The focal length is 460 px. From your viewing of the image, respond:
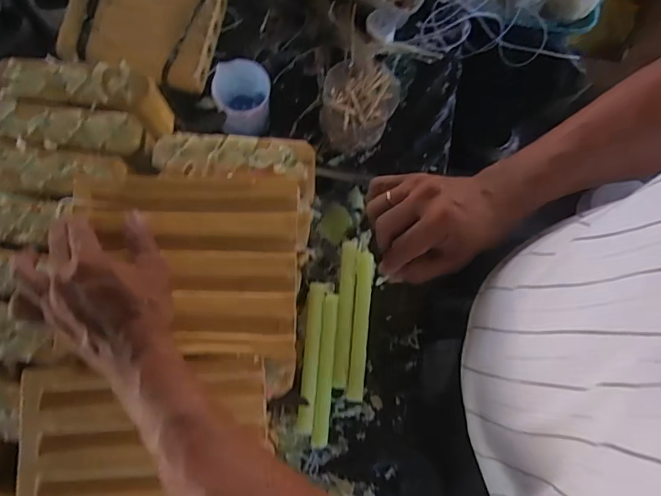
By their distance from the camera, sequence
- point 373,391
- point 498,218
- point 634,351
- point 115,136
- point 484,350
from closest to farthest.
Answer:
1. point 634,351
2. point 484,350
3. point 498,218
4. point 115,136
5. point 373,391

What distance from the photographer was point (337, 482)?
0.617 meters

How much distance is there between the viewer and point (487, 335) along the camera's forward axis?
37.3 cm

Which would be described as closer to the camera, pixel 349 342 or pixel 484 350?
pixel 484 350

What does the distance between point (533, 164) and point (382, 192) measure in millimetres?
136

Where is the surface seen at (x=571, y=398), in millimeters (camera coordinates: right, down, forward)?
(141, 88, 278)

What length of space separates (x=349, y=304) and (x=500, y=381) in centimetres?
32.2

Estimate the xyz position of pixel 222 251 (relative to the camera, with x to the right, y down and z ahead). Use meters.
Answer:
(-0.101, 0.004, 0.428)

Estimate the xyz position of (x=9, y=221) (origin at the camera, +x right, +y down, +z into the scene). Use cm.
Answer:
(-32.8, -2.7, 45.6)

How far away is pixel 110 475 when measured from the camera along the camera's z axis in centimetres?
39.4

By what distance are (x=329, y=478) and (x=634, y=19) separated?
131.2 centimetres

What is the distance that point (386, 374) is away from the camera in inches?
25.33

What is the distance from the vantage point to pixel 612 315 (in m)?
0.266

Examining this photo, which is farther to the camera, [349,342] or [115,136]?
[349,342]

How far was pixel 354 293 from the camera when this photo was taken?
25.45 inches

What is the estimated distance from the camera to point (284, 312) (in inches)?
16.47

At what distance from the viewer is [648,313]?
0.804 ft

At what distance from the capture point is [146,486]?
1.294 ft

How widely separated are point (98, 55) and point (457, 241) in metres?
0.620

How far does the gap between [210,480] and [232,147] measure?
0.308 m

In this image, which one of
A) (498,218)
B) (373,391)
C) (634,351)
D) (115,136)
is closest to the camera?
(634,351)

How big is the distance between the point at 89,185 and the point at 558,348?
41.6cm

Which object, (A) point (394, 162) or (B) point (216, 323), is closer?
(B) point (216, 323)
